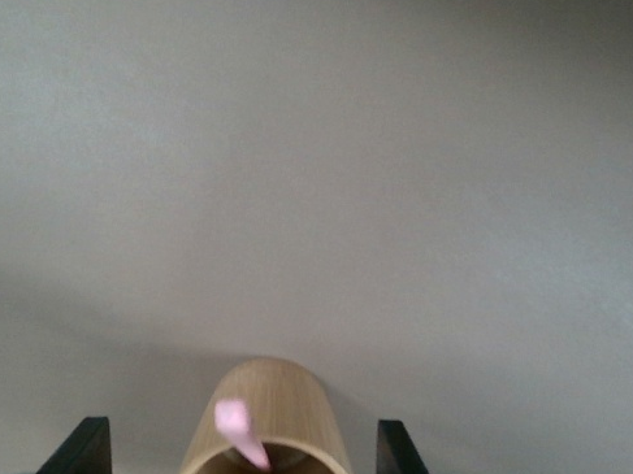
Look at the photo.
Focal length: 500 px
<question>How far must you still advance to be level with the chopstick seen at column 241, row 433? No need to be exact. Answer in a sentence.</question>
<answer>The approach depth from the fingertips to the chopstick seen at column 241, row 433 is about 4 centimetres.</answer>
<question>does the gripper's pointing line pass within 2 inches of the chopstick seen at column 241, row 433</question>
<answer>yes</answer>
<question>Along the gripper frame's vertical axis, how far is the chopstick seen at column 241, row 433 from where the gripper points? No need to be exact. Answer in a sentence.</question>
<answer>The up/down move of the end effector in its own frame that lines it up with the chopstick seen at column 241, row 433 is 2 centimetres down.</answer>
